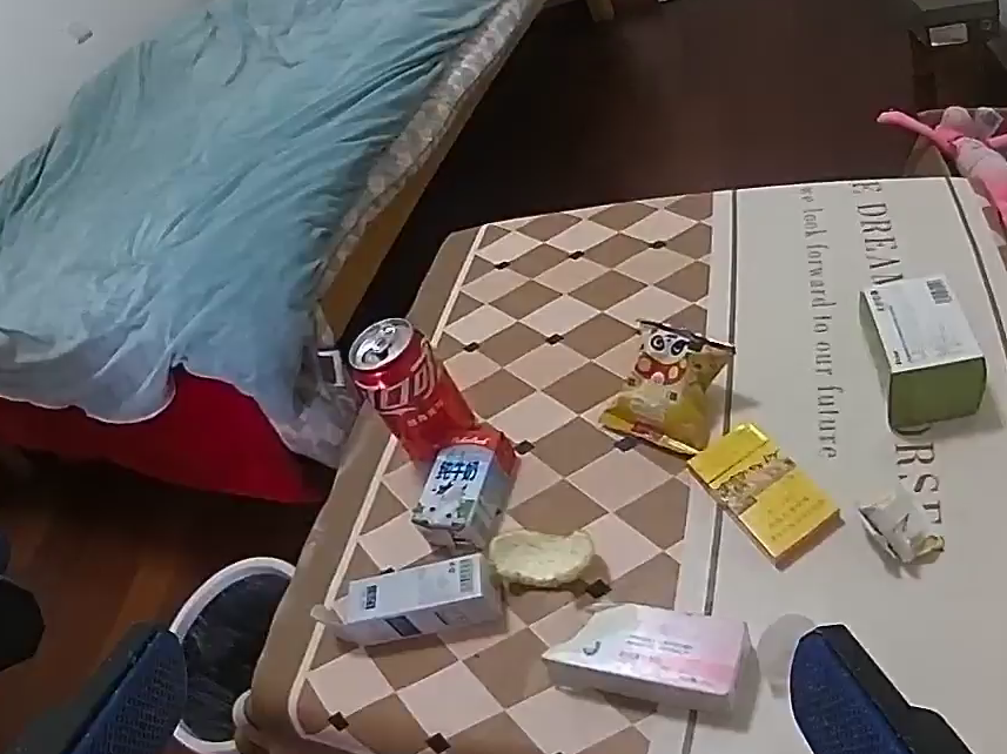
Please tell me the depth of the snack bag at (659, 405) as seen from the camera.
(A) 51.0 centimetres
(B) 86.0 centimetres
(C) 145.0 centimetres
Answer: A
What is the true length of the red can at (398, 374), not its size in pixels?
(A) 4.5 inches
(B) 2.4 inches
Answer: A
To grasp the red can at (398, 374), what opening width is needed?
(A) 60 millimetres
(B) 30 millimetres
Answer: A
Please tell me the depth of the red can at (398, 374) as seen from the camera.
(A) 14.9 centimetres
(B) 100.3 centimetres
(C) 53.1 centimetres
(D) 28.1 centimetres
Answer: C
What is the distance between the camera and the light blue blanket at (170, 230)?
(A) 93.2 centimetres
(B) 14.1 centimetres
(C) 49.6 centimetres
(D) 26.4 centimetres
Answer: A
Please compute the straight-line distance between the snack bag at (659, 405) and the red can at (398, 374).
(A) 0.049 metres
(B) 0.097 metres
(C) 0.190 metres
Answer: C
